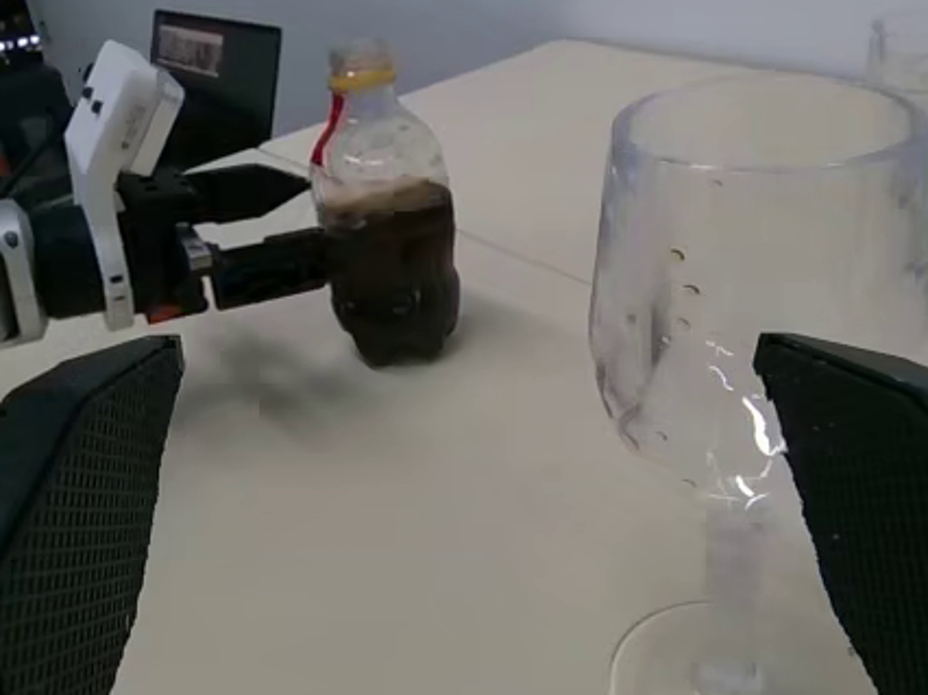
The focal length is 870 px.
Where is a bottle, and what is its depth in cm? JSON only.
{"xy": [382, 192], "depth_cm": 37.7}
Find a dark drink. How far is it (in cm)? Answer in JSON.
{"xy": [397, 290], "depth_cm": 39.6}
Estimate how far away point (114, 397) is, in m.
0.080
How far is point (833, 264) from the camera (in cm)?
15.6
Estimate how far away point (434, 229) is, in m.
0.393
